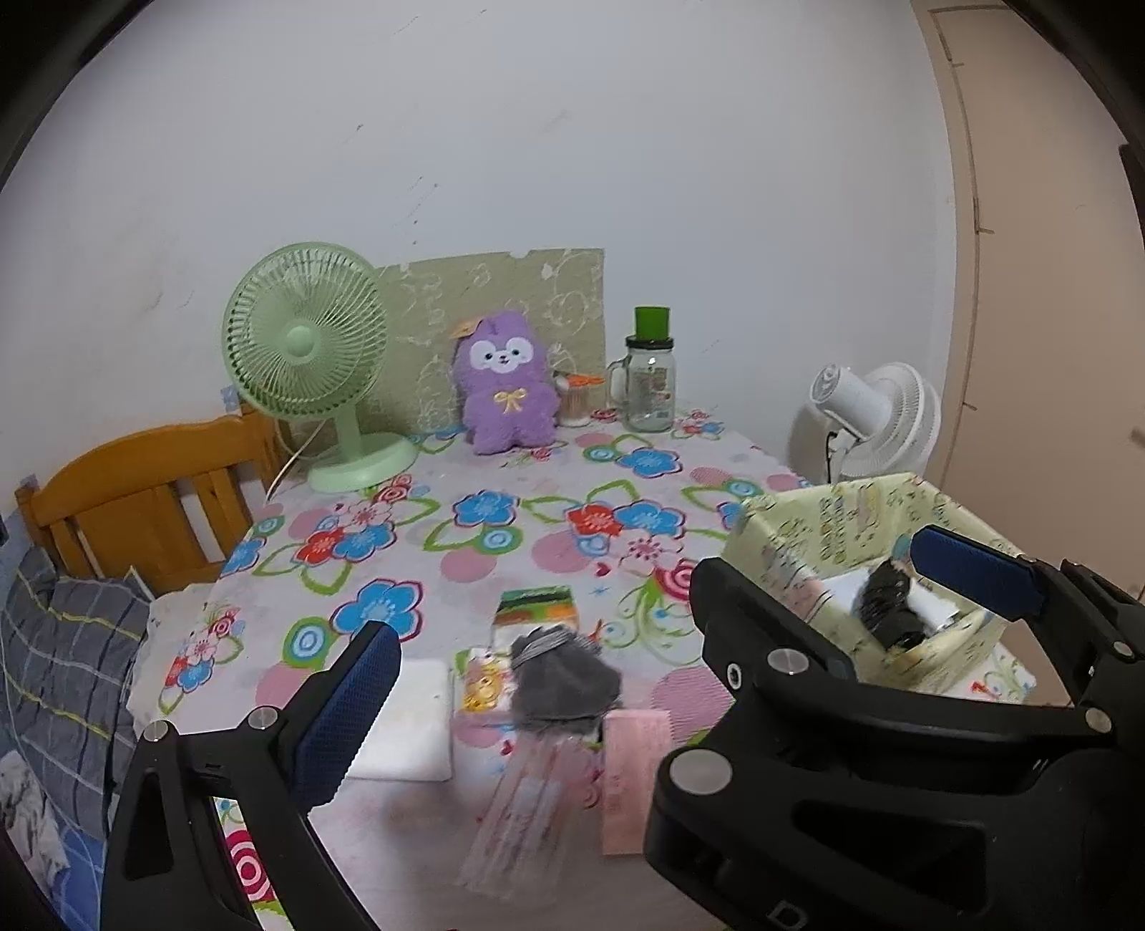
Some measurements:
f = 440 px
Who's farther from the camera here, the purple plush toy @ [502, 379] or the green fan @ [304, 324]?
the purple plush toy
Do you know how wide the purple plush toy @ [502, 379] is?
5.1 inches
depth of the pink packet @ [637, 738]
8.9 inches
